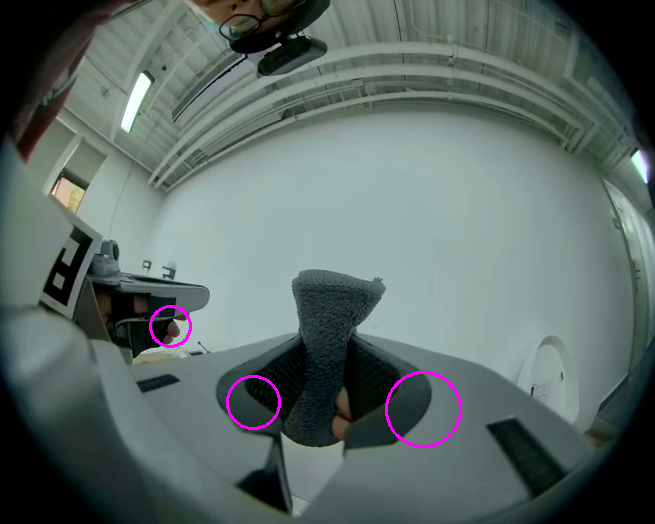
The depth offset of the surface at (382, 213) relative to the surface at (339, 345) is 22.0 inches.
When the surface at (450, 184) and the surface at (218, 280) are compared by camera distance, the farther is the surface at (218, 280).
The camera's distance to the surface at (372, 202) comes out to 26.8 inches.
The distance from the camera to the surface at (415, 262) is 21.4 inches.
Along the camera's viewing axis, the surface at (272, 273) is 28.4 inches out.
